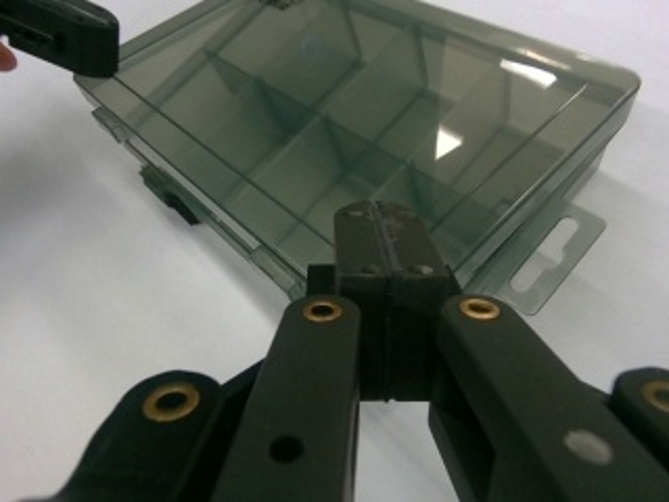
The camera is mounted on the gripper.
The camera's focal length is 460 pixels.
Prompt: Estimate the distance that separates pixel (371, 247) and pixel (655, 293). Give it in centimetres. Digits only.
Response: 13.1

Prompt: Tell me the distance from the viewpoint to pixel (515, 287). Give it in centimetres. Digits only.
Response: 14.5

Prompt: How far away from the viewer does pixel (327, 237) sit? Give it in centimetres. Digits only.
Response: 21.7

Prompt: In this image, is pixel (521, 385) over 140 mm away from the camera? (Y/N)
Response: N

